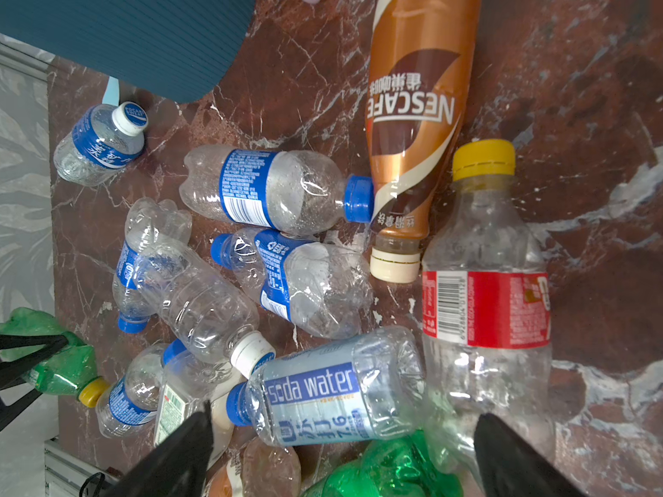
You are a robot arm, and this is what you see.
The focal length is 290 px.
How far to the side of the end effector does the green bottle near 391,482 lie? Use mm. Right by 31 mm.
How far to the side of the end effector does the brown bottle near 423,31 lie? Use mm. Right by 44 mm.
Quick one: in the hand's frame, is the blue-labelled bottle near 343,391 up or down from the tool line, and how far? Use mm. Down by 52 mm.
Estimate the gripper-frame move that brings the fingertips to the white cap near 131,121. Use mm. Left by 239 mm, up by 71 mm and forward by 313 mm.
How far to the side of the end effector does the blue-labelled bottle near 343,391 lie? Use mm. Right by 4 mm.
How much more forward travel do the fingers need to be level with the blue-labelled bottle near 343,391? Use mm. 57 mm.
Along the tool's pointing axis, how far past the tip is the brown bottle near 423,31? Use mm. 116 mm.
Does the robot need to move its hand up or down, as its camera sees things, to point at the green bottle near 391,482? Down.
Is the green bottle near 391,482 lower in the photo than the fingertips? Yes.
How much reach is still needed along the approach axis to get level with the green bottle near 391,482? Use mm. 30 mm.
